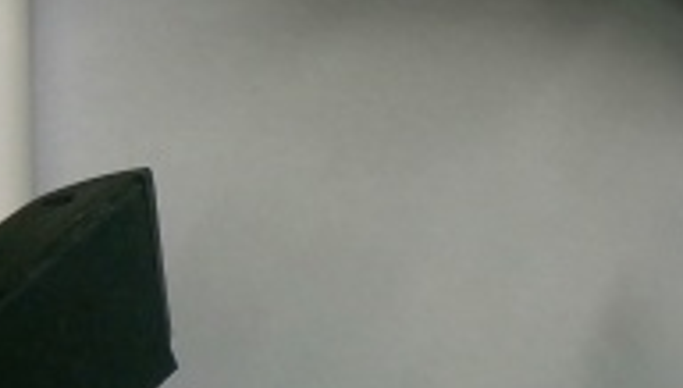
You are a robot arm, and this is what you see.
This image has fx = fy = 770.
If you measured from the camera, would the surface at (211, 83) or the surface at (104, 336) be closer? Reply in plain English. Looks like the surface at (104, 336).
farther from camera: the surface at (55, 322) than the surface at (649, 371)? True or false? False.
The surface at (136, 126) — depth? No need to be exact. Reply in plain English. That's 7 inches.
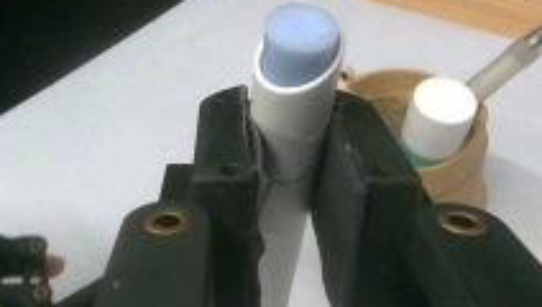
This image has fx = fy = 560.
If you measured from the camera, would the capped white marker seen at (438, 113) or the surface at (228, 203) be closer? Reply in plain English. Looks like the surface at (228, 203).
farther from camera: the silver-tipped pen seen at (515, 57) than the surface at (57, 14)? True or false? False.
The surface at (72, 249) — depth? No need to be exact. Reply in plain English. That's 14 inches.
